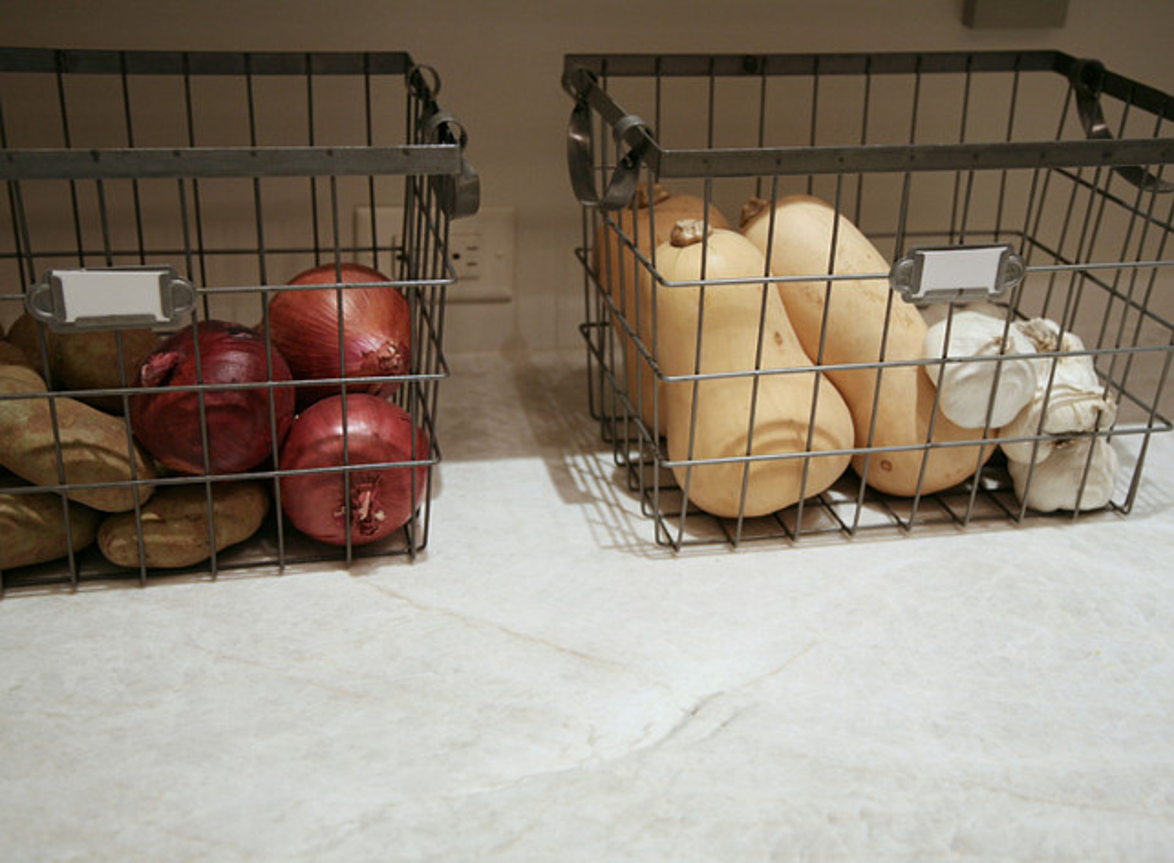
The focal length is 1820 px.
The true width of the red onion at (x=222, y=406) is 8.2 cm.
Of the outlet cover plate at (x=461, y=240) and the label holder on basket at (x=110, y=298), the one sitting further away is the outlet cover plate.
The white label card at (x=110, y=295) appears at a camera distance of 90.9 cm.
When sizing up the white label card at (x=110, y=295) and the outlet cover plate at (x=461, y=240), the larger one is the outlet cover plate.
